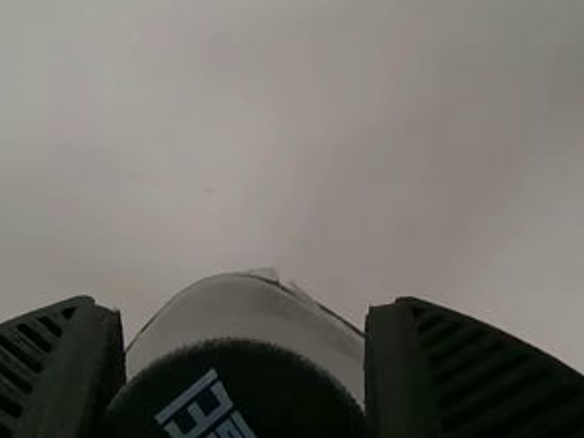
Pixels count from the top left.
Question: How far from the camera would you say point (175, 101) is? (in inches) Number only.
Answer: 12.1

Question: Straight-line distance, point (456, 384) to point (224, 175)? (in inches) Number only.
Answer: 8.3

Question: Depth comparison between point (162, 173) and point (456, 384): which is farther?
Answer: point (162, 173)

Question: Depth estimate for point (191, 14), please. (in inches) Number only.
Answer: 12.5

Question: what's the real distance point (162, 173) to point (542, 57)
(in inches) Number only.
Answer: 6.5

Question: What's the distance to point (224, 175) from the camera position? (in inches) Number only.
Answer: 11.8

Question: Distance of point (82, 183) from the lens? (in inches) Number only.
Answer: 11.7

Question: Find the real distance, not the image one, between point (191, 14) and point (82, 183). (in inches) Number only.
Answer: 3.3

